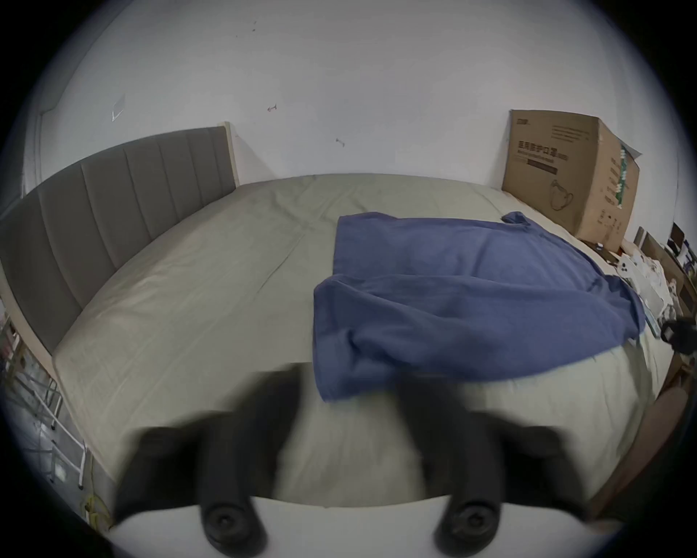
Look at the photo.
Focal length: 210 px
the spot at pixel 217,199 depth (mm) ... 802
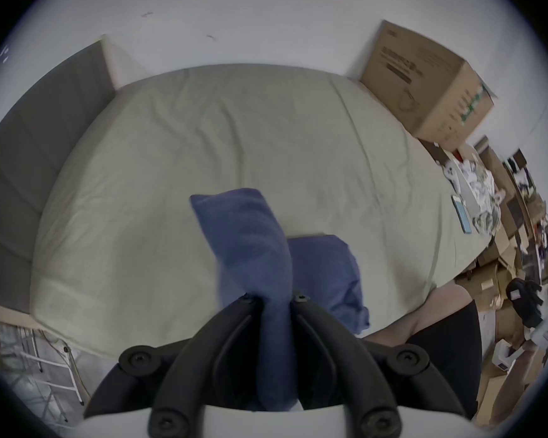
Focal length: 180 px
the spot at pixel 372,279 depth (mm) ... 299
